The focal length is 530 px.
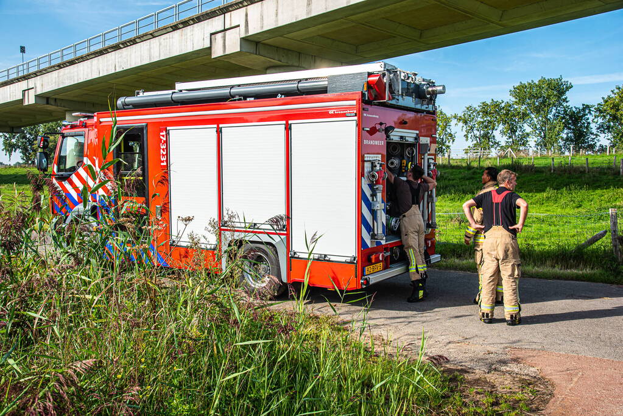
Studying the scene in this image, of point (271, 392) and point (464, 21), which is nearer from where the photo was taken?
point (271, 392)

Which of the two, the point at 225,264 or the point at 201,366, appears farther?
the point at 225,264

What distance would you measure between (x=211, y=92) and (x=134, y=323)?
16.8 feet

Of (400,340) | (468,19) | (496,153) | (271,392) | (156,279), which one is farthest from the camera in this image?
(496,153)

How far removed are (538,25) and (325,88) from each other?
1345 cm

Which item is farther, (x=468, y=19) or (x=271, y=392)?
(x=468, y=19)

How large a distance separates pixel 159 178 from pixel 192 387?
5.29 meters

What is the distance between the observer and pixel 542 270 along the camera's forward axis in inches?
361

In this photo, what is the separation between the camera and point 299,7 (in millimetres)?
16906

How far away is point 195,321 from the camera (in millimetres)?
3643

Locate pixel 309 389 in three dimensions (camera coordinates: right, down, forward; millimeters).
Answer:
(-11, 1131, 3301)

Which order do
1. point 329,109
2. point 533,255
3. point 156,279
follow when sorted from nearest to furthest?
1. point 156,279
2. point 329,109
3. point 533,255

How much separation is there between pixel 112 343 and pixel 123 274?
774 millimetres

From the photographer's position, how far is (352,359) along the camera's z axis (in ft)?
13.4

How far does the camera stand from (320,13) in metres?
16.3

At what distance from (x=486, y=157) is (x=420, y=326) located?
40.0 m

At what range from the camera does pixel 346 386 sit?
3648 mm

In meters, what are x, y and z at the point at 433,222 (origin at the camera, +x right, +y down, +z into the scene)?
(1.88, 0.22, 8.16)

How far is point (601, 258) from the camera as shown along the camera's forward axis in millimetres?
9508

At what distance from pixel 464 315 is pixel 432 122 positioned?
3030 millimetres

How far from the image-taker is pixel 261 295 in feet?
12.4

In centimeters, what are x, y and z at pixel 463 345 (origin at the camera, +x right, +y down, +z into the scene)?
(159, 144, 555)

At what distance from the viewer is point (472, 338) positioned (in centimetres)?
579
